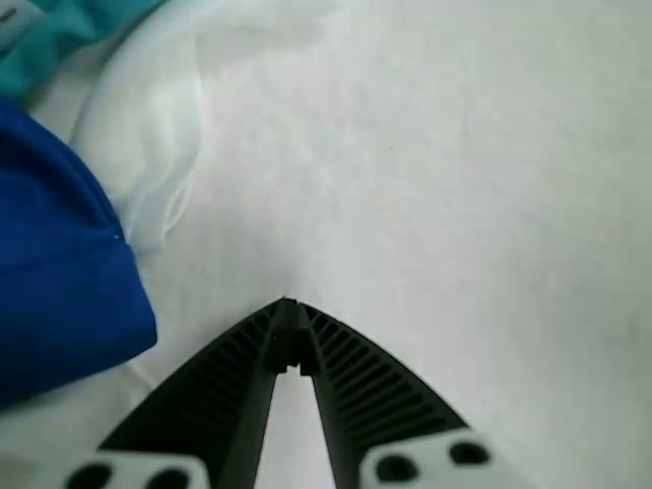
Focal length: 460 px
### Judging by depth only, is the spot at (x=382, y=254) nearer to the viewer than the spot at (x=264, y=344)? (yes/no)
no

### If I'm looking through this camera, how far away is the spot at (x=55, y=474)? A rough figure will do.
7 centimetres

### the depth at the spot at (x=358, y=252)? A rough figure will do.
14 centimetres

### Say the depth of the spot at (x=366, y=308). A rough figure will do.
15 centimetres

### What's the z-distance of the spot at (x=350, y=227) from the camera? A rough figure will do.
14 centimetres

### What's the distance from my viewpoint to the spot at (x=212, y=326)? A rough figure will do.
15 centimetres

